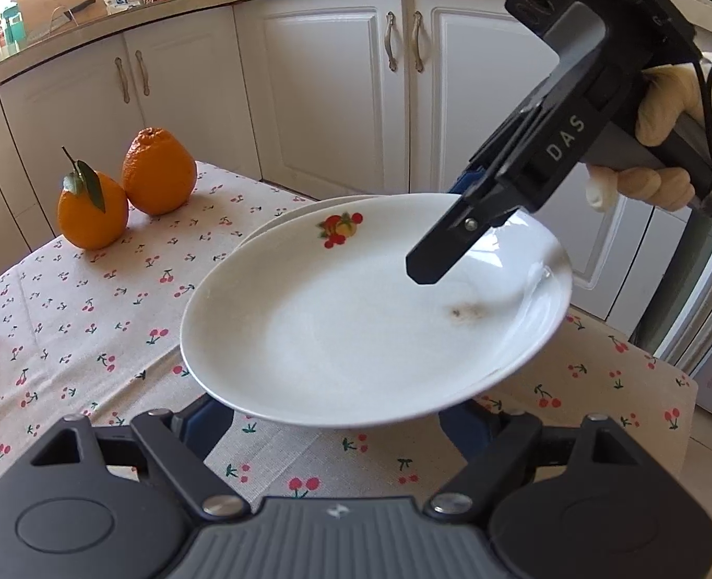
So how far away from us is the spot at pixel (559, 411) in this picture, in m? 0.185 m.
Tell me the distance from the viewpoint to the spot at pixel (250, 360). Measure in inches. 6.2 in.
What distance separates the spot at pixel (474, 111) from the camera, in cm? 73.3 cm.
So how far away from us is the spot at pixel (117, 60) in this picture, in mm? 767 mm.
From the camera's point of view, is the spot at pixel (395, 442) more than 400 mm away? No.
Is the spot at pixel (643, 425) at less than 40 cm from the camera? Yes.
